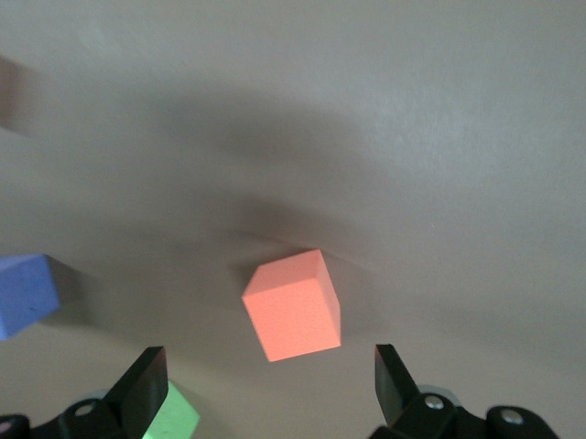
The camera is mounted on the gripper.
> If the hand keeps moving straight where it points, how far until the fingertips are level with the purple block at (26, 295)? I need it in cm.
16.6 centimetres or so.
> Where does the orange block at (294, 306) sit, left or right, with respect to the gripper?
right
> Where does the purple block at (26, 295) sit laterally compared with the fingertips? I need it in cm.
Probably 24.1 centimetres to the left.
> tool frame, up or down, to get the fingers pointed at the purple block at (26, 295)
You'd move down.
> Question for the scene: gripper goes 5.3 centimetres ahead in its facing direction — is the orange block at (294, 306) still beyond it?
yes
